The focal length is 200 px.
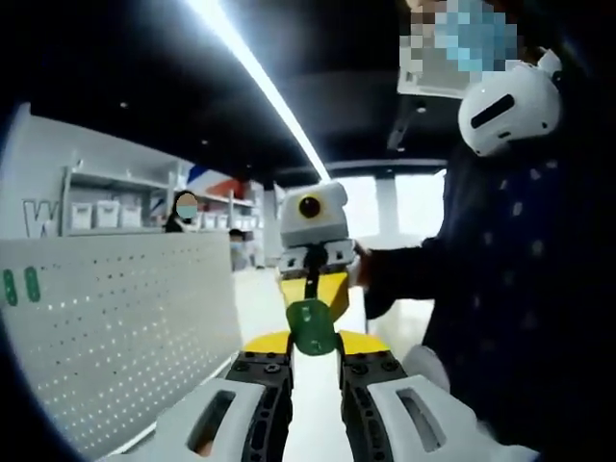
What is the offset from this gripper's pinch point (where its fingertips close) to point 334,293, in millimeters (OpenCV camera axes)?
(17, -13, 3)

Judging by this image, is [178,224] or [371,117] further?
[371,117]

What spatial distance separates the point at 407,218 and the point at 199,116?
15.369 feet

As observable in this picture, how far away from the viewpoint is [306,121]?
9.540ft

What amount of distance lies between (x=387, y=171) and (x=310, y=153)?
7.145 ft

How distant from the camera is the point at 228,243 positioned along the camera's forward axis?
0.55 metres

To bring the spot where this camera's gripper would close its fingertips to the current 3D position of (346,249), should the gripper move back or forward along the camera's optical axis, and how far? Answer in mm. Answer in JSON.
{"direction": "forward", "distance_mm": 74}

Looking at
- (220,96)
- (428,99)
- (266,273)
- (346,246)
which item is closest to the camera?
(346,246)

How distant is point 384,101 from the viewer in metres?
2.33

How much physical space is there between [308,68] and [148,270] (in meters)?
2.39

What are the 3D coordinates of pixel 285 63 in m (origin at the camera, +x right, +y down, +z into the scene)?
(-0.275, -1.820, 1.580)

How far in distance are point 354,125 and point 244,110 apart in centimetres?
182.1

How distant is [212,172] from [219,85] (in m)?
2.43

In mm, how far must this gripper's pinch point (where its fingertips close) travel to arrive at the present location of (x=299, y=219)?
117

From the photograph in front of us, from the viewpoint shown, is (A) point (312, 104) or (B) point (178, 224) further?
(A) point (312, 104)

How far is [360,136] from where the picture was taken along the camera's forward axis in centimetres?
347.7

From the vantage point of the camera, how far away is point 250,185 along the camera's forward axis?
5.02m

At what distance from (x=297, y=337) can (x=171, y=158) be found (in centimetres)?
369.4

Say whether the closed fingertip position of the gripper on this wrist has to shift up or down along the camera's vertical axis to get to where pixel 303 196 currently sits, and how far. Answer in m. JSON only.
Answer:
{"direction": "up", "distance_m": 0.092}

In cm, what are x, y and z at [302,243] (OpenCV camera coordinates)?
(-1.0, 1.0, 22.7)

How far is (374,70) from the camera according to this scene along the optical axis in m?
1.70

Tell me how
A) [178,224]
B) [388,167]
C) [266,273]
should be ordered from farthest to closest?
1. [388,167]
2. [266,273]
3. [178,224]

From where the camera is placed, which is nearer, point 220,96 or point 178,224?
point 178,224

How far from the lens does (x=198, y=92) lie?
1.69 m

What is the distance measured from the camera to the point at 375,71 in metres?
1.72

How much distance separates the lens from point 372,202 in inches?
188.76

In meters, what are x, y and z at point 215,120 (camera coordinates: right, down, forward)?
(-1.367, -1.626, 2.343)
